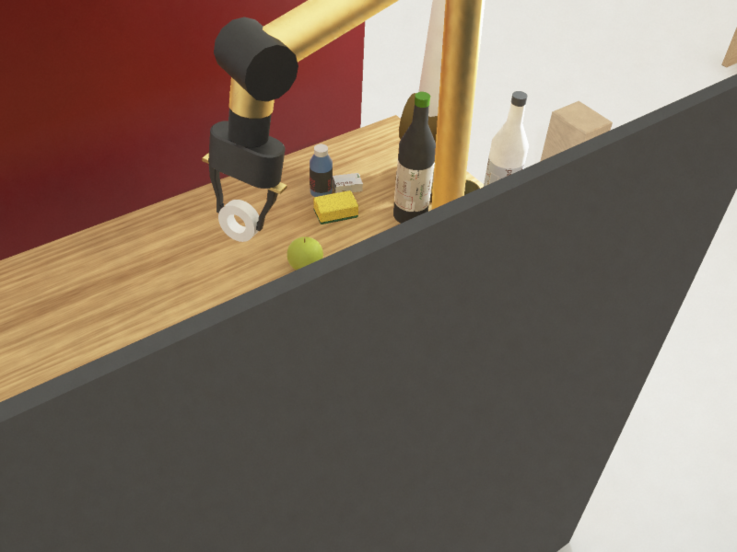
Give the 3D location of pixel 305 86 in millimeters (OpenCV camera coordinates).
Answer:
(-160, -480, 1998)

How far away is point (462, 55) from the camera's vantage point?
1.22 metres

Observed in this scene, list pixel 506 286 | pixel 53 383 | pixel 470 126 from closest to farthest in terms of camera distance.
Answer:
pixel 53 383
pixel 506 286
pixel 470 126

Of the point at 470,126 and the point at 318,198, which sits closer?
the point at 470,126

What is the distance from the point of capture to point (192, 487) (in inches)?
33.83

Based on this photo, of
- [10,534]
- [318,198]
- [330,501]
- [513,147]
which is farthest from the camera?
[318,198]

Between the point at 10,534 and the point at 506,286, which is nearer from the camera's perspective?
the point at 10,534

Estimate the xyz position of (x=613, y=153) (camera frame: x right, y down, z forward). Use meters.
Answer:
(0.300, -0.151, 0.965)

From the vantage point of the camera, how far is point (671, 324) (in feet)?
4.97

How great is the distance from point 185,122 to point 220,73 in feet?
0.47

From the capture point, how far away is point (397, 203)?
5.535 ft

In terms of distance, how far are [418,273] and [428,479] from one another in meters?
0.51

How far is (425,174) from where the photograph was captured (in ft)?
5.30

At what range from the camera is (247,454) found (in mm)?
887

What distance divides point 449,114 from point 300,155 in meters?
0.64

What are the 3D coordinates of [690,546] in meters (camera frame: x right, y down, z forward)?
(0.883, 0.741, 2.160)

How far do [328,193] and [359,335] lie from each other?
3.036 ft

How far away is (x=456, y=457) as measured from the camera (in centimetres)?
127.2

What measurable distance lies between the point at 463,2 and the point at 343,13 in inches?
8.88

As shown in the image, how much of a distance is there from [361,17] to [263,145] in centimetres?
21.8

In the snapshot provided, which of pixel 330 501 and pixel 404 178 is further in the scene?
pixel 404 178

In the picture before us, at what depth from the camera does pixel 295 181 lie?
1.80m

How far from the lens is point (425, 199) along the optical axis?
1.67 m
